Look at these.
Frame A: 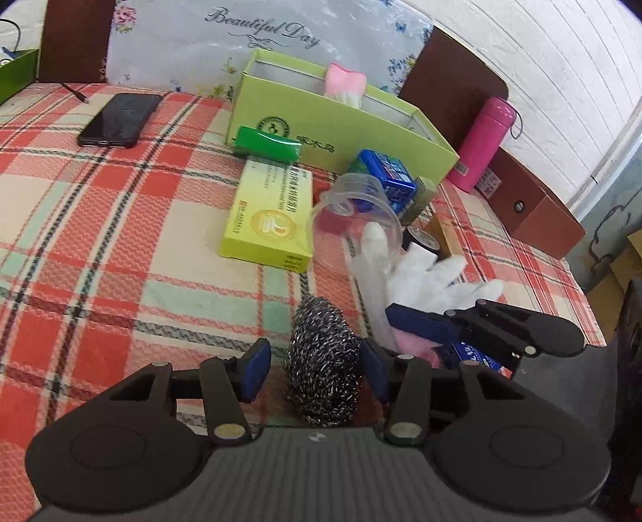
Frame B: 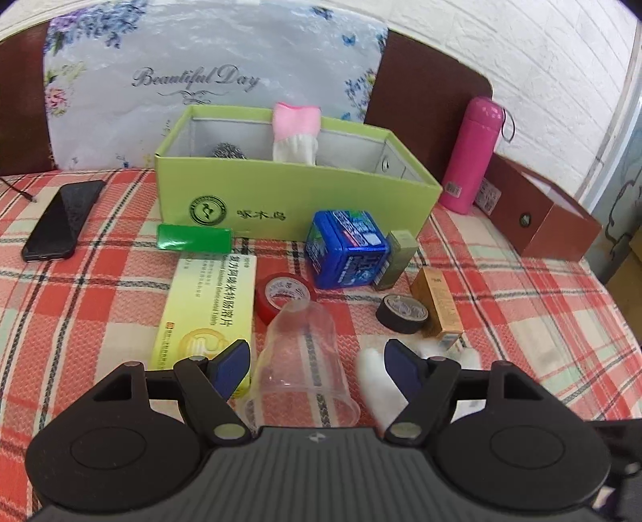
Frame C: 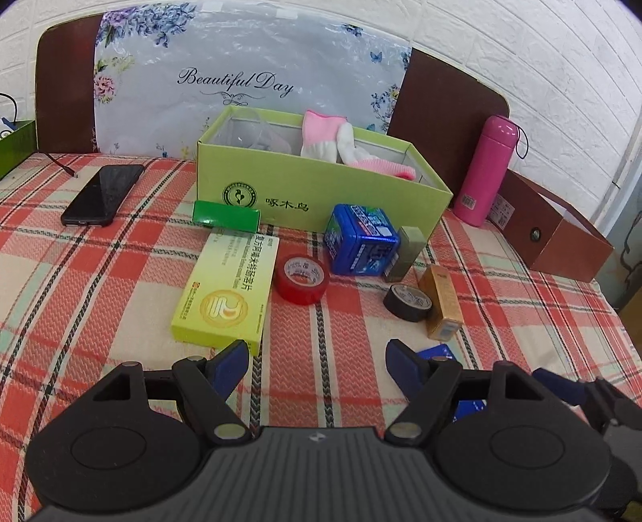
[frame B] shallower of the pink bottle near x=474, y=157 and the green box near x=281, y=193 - The green box.
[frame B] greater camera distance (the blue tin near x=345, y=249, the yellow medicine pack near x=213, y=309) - The blue tin.
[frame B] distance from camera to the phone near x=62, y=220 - 237mm.
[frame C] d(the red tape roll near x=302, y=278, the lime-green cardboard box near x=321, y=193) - 95mm.
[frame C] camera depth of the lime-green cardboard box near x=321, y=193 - 300mm.
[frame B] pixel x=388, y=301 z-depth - 257mm.
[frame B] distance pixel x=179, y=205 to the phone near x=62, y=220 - 156mm.
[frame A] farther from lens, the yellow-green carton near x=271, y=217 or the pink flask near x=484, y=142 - The pink flask.
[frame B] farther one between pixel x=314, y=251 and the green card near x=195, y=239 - Pixel x=314, y=251.
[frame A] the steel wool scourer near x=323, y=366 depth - 138mm.
